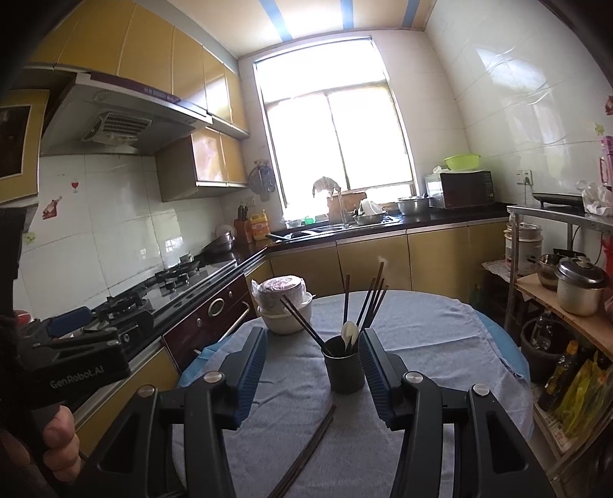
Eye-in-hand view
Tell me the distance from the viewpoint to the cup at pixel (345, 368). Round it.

16 inches

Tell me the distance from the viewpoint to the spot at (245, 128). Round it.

66 inches

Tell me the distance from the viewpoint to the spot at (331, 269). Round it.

56 inches

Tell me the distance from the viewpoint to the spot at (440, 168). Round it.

52 inches

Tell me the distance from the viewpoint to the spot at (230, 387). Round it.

3 inches

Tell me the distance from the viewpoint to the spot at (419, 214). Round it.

59 inches

